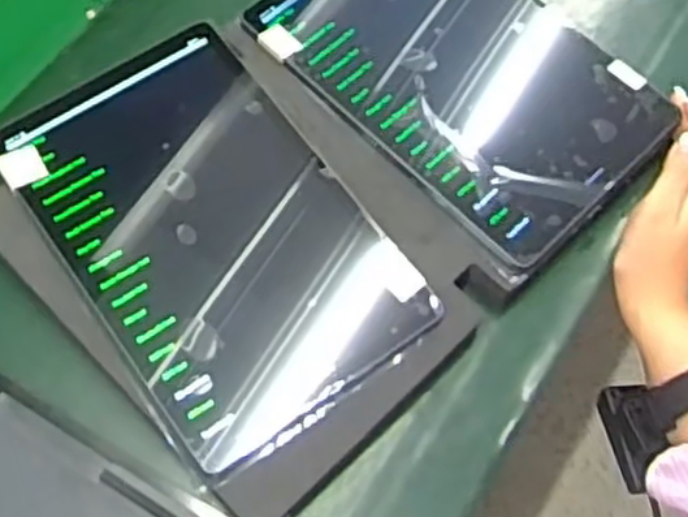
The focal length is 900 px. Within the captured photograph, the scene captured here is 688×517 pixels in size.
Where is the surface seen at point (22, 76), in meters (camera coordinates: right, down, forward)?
(-0.230, -0.131, 0.632)

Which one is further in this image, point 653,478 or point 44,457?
point 653,478

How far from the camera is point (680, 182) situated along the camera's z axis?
1.900 feet

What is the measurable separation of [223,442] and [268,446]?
0.025 m

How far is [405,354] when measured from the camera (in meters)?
0.520

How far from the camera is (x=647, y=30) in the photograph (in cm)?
68.2

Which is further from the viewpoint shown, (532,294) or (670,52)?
(670,52)

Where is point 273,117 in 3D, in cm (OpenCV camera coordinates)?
(-4.4, -8.8, 56.3)

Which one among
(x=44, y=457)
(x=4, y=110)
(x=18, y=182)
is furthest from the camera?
(x=4, y=110)

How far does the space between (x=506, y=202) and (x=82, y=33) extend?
32.6cm

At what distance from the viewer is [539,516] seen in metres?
1.281

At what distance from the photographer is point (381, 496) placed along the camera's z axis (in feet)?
1.708

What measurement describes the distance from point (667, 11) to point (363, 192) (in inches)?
12.01

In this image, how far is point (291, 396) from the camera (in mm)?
501

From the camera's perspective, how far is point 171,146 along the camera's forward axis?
0.548m

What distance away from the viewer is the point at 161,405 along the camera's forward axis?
492 millimetres

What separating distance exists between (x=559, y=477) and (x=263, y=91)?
90.5 cm

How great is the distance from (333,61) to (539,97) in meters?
0.137

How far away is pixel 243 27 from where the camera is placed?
60.9 centimetres

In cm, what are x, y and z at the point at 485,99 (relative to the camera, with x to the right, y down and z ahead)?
(9.2, -10.4, 59.4)

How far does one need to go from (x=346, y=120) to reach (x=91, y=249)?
7.17 inches

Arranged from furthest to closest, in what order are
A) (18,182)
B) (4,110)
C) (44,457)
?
(4,110)
(18,182)
(44,457)
